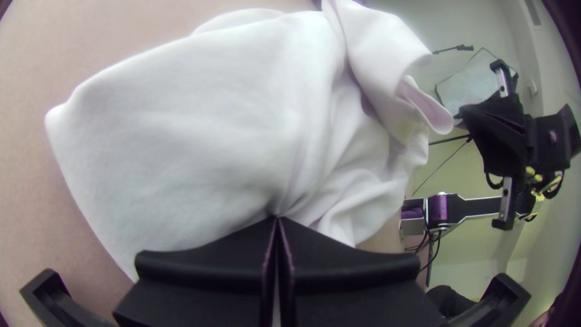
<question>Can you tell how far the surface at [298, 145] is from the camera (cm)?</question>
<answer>Roughly 9.3 cm.</answer>
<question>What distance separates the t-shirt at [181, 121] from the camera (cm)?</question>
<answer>Close to 6.6 cm.</answer>
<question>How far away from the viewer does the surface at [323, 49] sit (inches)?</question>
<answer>I'd say 4.1 in.</answer>
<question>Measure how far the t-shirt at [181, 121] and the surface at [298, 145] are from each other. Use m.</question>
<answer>Estimated: 0.051 m.</answer>
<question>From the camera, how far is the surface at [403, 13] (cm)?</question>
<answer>Maybe 100.3 cm.</answer>
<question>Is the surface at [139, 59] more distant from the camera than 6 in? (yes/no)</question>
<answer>no</answer>
